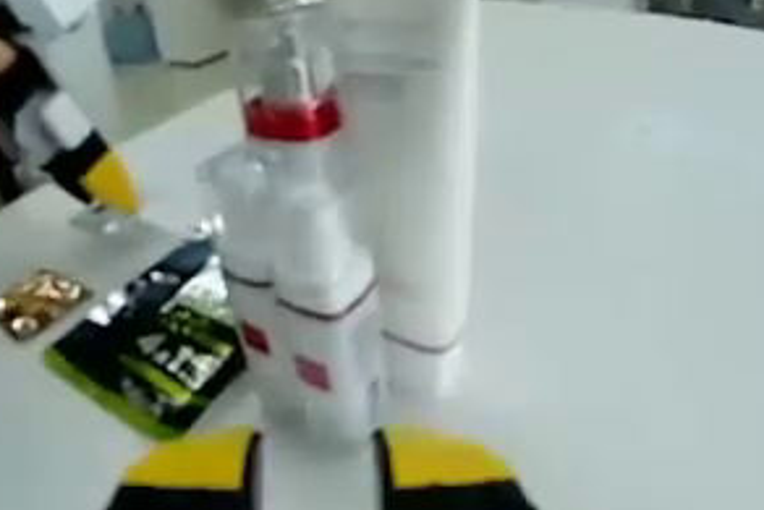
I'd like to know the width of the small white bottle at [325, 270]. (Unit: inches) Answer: 1.3 inches
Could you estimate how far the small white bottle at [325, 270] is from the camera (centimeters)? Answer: 17.1 centimeters
